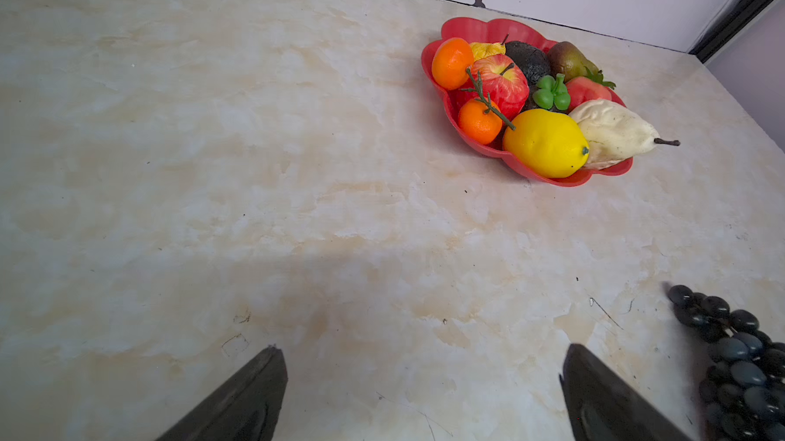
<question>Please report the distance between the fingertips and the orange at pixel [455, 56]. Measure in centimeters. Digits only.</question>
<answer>24.8</answer>
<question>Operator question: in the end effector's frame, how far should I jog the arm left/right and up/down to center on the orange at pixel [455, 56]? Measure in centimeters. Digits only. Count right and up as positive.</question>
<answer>3.3, 7.6</answer>
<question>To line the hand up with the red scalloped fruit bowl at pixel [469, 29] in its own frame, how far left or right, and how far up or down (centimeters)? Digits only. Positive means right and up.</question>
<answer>6.4, 10.0</answer>
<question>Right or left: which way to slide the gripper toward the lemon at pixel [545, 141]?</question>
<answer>right</answer>
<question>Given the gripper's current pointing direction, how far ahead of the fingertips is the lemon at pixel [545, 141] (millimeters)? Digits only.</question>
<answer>192</answer>
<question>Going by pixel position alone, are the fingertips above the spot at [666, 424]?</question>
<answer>yes</answer>
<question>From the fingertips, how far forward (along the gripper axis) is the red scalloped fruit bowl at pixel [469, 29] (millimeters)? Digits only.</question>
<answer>359</answer>
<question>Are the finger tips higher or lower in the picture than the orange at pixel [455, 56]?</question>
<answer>lower</answer>
